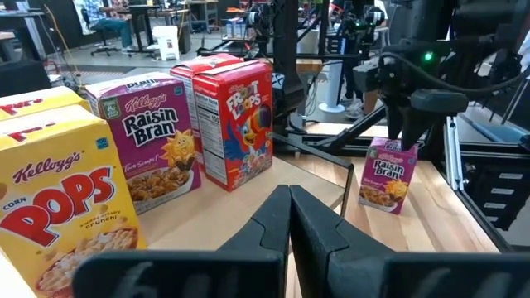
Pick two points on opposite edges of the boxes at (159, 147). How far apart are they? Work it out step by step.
Physical size ≈ 12.4 cm
Edges: (128, 77), (180, 194)
Apparent size = √((180 - 128)² + (194 - 77)²) = 128 px
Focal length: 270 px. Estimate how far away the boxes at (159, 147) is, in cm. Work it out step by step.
Depth = focal length × physical size / apparent size = 270 × 12.4 / 128 = 26.2 cm
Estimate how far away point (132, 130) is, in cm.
22.8
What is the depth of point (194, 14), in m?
5.17
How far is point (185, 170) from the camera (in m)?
0.28
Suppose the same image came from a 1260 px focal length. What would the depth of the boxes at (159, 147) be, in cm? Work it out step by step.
Depth = focal length × physical size / apparent size = 1260 × 12.4 / 128 = 122.1 cm
